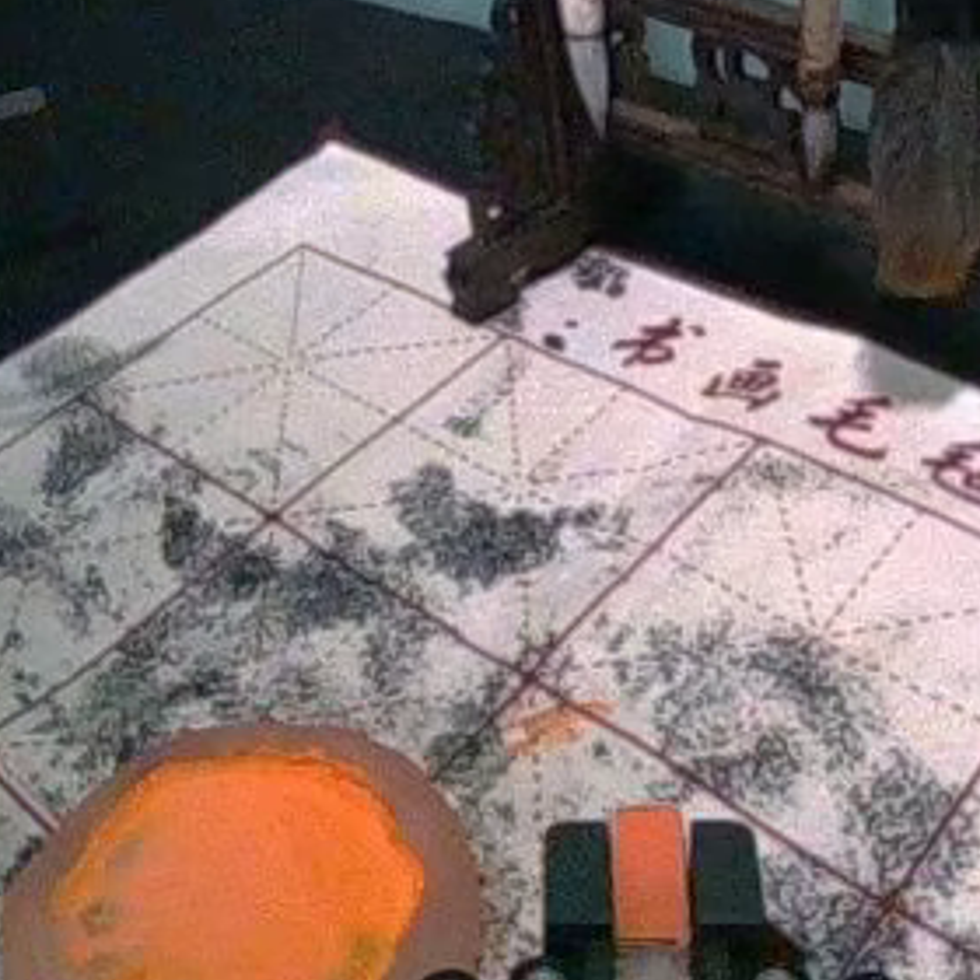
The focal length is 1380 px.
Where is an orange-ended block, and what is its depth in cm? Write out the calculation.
Position in the image: (649, 831)
Edges: (645, 806), (653, 942)
Size in pixels = √((653 - 645)² + (942 - 806)²) = 136 px
Physical size ≈ 1.5 cm
Distance = focal length · physical size / size in pixels = 1380 · 1.5 / 136 = 15.2 cm
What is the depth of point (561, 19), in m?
0.401
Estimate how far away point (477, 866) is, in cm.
28.6
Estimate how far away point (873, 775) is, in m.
0.303
